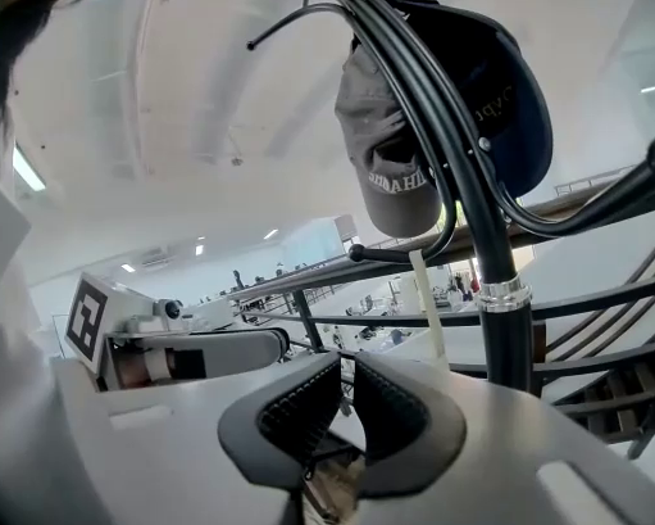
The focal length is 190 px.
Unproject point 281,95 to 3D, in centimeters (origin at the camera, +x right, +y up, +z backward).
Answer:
(-78.3, 258.5, -246.3)

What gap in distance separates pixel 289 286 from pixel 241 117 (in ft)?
10.45

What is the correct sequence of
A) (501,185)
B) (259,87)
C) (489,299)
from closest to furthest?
(501,185), (489,299), (259,87)

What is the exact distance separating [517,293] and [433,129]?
15.7 cm

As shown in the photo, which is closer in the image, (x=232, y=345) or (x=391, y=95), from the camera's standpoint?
(x=232, y=345)

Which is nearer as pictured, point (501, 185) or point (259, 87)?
point (501, 185)

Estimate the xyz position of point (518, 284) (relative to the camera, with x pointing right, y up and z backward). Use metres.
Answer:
(0.157, -0.019, -0.116)

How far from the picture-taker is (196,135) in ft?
8.40

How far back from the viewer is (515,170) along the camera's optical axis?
3.86 inches

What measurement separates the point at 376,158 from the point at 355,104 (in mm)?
84

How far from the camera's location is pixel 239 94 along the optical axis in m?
2.17

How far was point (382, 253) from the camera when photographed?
0.20 metres

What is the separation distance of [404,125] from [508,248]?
6.14 inches

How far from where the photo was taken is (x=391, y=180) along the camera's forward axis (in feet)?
0.61

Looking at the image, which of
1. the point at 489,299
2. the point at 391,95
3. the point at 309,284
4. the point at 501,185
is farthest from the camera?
the point at 309,284

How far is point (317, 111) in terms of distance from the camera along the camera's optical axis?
3023mm

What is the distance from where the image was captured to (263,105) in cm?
254.7

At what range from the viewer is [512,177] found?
101mm

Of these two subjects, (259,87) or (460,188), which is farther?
(259,87)

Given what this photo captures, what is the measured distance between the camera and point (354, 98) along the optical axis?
0.19 m

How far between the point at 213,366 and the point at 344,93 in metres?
0.31

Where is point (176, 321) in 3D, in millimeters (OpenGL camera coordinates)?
(-146, -56, -161)

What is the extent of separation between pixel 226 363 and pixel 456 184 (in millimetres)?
222
